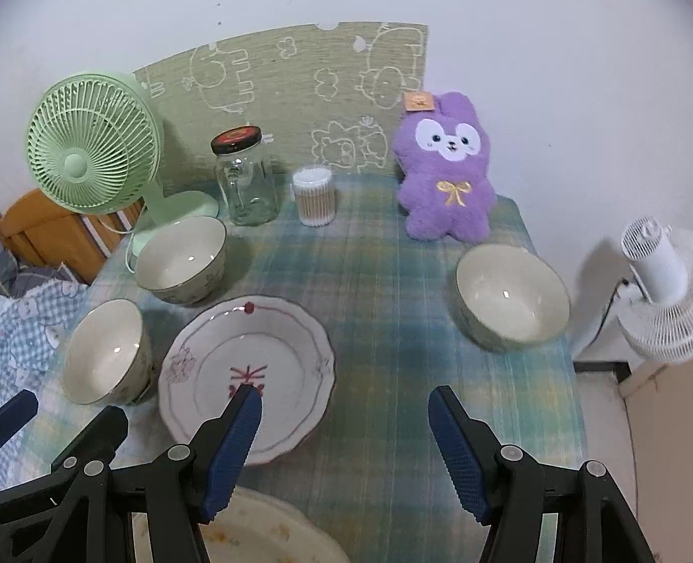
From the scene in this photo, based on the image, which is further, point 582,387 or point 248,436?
point 582,387

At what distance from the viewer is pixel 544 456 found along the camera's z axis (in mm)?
211

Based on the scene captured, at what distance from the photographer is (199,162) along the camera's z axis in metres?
0.514

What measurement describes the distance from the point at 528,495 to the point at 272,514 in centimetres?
18.6

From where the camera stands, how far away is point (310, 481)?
219 mm

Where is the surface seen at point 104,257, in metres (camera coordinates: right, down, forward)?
(-0.725, -0.091, 0.729)

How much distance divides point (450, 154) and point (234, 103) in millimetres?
346

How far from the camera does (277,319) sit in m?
0.307

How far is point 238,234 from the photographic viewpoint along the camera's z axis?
17.44 inches

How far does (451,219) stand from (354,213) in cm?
14.6

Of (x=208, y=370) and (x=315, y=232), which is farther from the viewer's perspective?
(x=315, y=232)

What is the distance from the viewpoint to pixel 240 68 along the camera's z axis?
382 millimetres

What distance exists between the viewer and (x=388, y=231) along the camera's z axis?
42.5 cm

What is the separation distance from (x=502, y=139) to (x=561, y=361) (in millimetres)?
352

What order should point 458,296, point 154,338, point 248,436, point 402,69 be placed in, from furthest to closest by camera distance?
point 402,69 → point 154,338 → point 458,296 → point 248,436

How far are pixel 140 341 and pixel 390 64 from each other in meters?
0.464

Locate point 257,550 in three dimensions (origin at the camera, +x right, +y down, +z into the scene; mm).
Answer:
(-67, 198, 160)

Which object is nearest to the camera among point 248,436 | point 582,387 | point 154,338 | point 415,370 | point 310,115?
point 248,436

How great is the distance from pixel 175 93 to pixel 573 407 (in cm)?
71.8

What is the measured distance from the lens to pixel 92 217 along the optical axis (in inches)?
22.97

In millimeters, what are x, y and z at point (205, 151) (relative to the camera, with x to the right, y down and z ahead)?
(-258, -245, 498)

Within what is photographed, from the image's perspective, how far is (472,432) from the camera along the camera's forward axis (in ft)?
0.259

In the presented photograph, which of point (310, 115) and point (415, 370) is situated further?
point (310, 115)
